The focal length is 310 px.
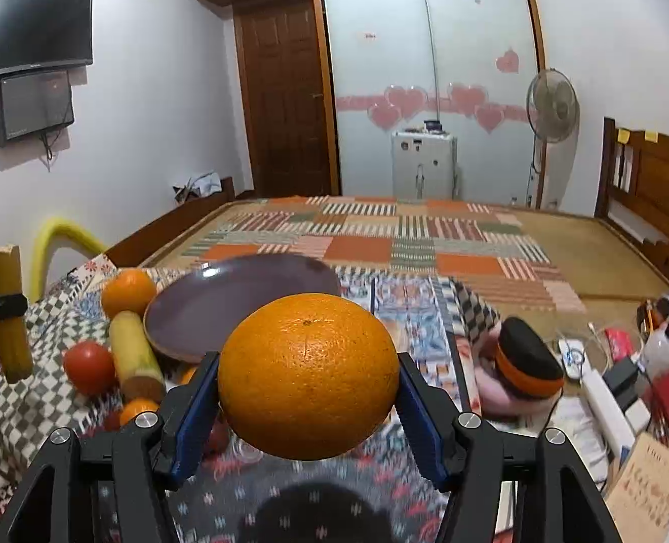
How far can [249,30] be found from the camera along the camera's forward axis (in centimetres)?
218.6

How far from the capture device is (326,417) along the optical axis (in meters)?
0.079

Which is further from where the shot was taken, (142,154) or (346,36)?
(346,36)

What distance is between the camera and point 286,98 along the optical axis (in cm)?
248.2

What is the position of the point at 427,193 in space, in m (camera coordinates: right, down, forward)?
(0.539, -0.449, 1.722)

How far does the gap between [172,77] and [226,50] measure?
964mm

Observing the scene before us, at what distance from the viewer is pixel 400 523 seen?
122 millimetres

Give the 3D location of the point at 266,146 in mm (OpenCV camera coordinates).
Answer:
(-614, -1177, 2727)

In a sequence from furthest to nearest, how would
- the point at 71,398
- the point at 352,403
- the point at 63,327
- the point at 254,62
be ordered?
the point at 254,62
the point at 63,327
the point at 71,398
the point at 352,403

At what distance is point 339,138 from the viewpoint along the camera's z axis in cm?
203.5

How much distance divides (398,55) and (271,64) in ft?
4.130

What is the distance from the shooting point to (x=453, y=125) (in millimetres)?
1825

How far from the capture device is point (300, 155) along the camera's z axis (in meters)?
2.712

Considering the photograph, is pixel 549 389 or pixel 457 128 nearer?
pixel 549 389

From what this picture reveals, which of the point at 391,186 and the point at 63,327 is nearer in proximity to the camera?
the point at 63,327

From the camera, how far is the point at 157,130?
1625 millimetres

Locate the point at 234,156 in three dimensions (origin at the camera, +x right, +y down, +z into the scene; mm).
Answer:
(-914, -1083, 2685)

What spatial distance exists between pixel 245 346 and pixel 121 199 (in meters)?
1.781

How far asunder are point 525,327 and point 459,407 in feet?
0.919

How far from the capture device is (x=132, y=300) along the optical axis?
0.888 feet

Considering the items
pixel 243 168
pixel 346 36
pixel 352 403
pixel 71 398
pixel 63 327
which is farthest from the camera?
pixel 243 168

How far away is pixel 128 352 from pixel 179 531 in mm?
143

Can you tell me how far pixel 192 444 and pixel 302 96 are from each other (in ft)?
9.408
